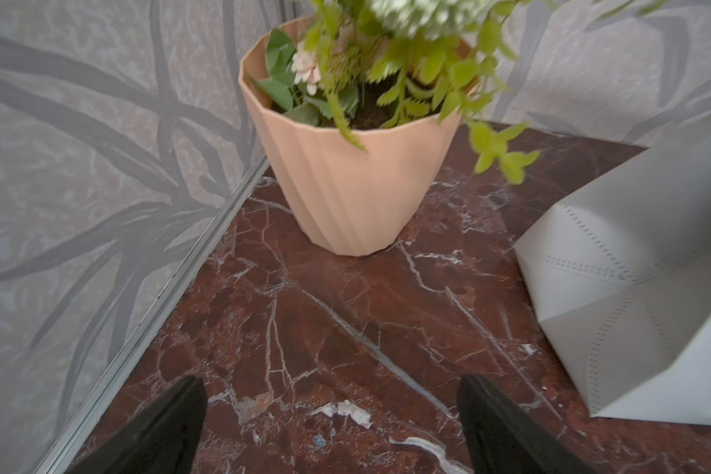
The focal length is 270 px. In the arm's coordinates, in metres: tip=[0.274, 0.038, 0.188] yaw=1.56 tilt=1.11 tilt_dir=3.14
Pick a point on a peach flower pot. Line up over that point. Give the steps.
Peach flower pot: pixel (354, 193)
Going straight down, the gripper lands at: (334, 425)
Gap right in the picture: about 0.019 m
Gap up in the picture: about 0.140 m
Picture right, in the arm's axes = (cos(yaw), sin(yaw)) = (cos(1.56), sin(1.56)) = (0.011, 1.000)
Picture up, in the arm's axes = (-sin(yaw), cos(yaw)) = (-1.000, 0.011)
Move = gap right * picture right + gap up * picture up = 0.019 * (0.011, 1.000) + 0.140 * (-1.000, 0.011) = (-0.140, 0.021) m
New position = tip + move = (0.274, 0.038) + (-0.140, 0.021) = (0.134, 0.059) m
Length of the move = sqrt((-0.140)^2 + 0.021^2) = 0.142 m
Lined up to begin with (within 0.02 m)? 0.142 >= 0.02, so no
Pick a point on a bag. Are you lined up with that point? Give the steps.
Bag: pixel (618, 255)
Going straight down, the gripper lands at: (334, 425)
Gap right in the picture: about 0.244 m
Gap up in the picture: about 0.107 m
Picture right, in the arm's axes = (cos(yaw), sin(yaw)) = (cos(1.56), sin(1.56)) = (0.011, 1.000)
Picture up, in the arm's axes = (-sin(yaw), cos(yaw)) = (-1.000, 0.011)
Move = gap right * picture right + gap up * picture up = 0.244 * (0.011, 1.000) + 0.107 * (-1.000, 0.011) = (-0.104, 0.245) m
New position = tip + move = (0.274, 0.038) + (-0.104, 0.245) = (0.170, 0.283) m
Length of the move = sqrt((-0.104)^2 + 0.245^2) = 0.266 m
Lined up (within 0.02 m)? 0.266 >= 0.02, so no
